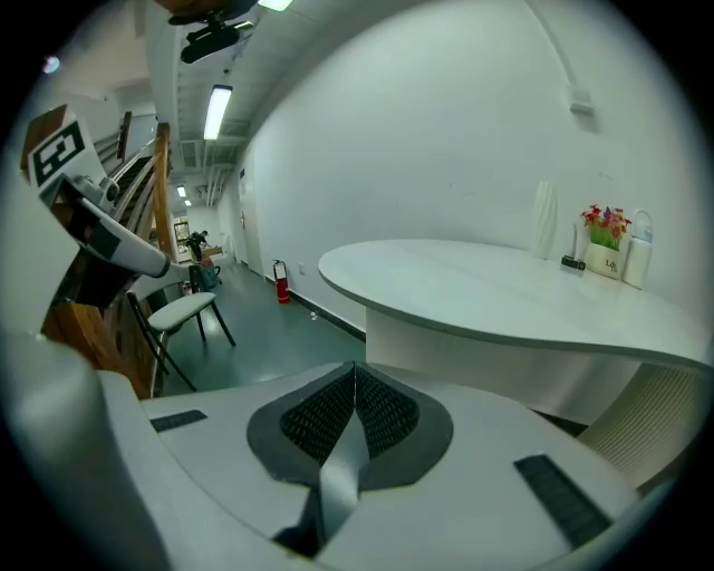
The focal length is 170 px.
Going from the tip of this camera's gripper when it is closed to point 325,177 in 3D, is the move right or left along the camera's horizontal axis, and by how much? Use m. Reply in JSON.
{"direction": "left", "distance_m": 0.199}

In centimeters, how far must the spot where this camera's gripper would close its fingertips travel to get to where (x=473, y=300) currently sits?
12.1

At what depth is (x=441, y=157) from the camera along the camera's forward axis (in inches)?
20.38

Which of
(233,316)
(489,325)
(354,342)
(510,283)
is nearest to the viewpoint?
(489,325)

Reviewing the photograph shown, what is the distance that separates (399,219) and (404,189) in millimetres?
134

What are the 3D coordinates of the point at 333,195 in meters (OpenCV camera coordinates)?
(-0.150, -0.554, 0.971)

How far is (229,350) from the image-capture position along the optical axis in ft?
3.373

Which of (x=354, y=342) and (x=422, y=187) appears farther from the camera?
(x=354, y=342)

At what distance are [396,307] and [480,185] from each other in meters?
0.632

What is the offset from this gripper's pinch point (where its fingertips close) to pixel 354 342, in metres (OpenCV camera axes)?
(-0.013, 0.352, 1.026)

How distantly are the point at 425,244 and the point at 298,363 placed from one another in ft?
3.215

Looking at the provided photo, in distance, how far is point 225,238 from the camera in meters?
4.192

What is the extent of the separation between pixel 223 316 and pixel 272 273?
82.2 centimetres

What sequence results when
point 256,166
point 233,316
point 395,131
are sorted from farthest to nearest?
point 256,166 > point 233,316 > point 395,131

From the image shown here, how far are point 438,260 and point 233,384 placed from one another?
46.74 inches

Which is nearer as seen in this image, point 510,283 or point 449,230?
point 510,283

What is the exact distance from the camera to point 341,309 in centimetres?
121.0

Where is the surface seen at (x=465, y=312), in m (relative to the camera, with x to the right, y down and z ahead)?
(0.084, 0.022, 0.116)

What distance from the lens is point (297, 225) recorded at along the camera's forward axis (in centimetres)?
134.8

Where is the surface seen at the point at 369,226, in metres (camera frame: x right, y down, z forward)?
(0.066, -0.300, 0.846)

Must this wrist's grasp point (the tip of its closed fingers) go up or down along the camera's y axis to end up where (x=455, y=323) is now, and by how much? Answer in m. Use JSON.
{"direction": "up", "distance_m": 0.026}

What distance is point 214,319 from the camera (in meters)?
1.408

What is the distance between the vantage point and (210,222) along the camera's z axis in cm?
399.6

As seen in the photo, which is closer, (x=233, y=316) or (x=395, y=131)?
(x=395, y=131)

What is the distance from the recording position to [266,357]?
1.006 m

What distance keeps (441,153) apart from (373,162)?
33.7 cm

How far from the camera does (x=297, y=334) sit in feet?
4.082
